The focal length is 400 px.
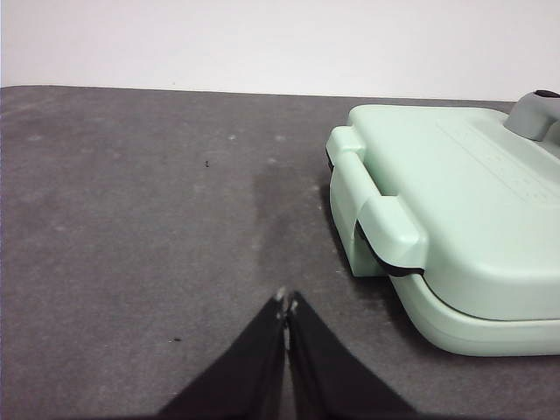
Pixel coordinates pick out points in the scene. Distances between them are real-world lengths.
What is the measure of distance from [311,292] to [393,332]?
0.063 meters

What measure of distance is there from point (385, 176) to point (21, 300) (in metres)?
0.263

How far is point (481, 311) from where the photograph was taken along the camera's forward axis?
0.204 metres

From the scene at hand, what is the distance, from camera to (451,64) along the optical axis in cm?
71.2

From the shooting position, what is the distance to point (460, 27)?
26.74 inches

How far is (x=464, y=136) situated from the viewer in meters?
0.334

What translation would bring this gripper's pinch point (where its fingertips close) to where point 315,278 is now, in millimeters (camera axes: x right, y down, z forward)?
(21, 23, 181)

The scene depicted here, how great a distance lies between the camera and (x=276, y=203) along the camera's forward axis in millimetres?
391

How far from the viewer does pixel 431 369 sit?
0.244 meters

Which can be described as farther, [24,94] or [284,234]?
[24,94]

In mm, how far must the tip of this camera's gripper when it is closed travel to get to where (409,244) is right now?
122

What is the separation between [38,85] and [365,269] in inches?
24.44

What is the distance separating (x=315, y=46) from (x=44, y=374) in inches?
23.73

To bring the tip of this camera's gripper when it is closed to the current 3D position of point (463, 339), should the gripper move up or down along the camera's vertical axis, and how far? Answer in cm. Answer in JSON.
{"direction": "down", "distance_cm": 4.0}

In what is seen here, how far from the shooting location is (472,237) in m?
0.214

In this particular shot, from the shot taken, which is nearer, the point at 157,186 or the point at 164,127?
the point at 157,186

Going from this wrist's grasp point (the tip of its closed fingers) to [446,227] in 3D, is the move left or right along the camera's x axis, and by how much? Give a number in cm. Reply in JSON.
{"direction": "right", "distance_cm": 8.8}

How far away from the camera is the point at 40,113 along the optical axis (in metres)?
0.546

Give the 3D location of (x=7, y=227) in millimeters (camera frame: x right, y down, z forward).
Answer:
(-230, 14, 329)

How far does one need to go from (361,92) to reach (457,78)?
0.176 meters

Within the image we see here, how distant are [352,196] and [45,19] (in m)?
0.576

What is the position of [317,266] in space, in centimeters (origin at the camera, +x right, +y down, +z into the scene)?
(2.4, 4.5, 31.6)

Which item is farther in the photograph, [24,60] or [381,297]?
[24,60]

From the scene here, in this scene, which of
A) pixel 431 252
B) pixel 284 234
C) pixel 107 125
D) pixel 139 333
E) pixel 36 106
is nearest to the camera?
pixel 431 252

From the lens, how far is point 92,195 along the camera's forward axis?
1.243 feet

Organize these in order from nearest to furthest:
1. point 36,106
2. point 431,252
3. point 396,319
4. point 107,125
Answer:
1. point 431,252
2. point 396,319
3. point 107,125
4. point 36,106

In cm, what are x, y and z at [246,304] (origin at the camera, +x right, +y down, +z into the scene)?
(-2.8, 6.5, 27.8)
